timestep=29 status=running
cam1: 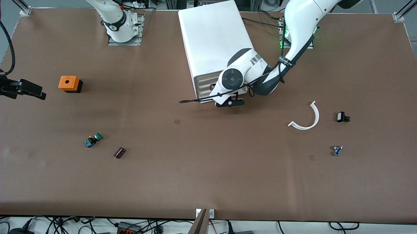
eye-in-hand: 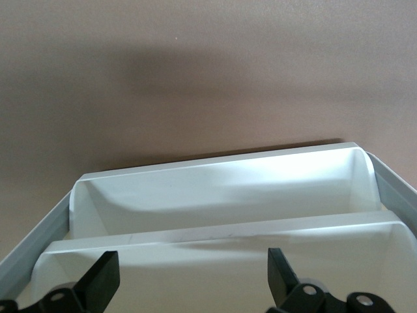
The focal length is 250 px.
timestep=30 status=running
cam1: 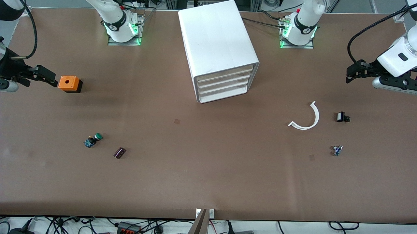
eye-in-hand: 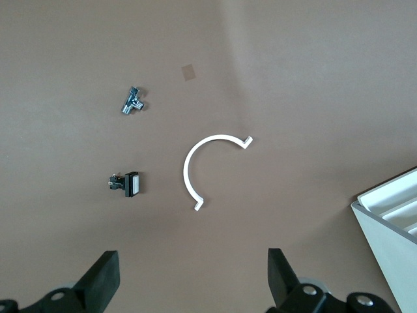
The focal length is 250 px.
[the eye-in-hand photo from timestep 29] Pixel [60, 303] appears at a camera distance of 10 centimetres.
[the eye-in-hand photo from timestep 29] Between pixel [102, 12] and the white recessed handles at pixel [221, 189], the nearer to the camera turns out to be pixel [102, 12].
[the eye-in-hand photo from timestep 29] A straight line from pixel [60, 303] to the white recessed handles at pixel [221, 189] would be 15 centimetres long.
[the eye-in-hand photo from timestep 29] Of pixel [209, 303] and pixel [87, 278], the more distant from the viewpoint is pixel [209, 303].
